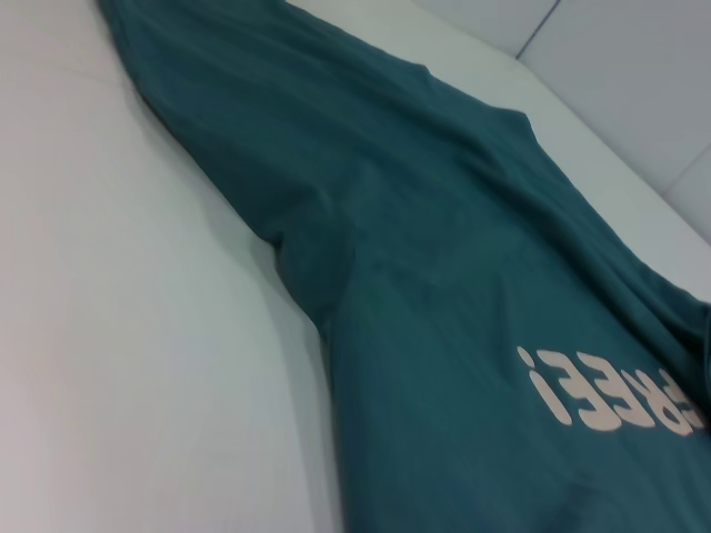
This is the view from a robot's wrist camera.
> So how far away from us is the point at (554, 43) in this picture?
approximately 1.136 m
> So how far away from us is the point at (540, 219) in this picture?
approximately 0.524 m
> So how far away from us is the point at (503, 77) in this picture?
approximately 0.990 m
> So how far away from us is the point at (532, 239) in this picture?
approximately 0.511 m
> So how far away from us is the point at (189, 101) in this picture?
approximately 0.380 m
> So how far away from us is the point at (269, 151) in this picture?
approximately 0.385 m
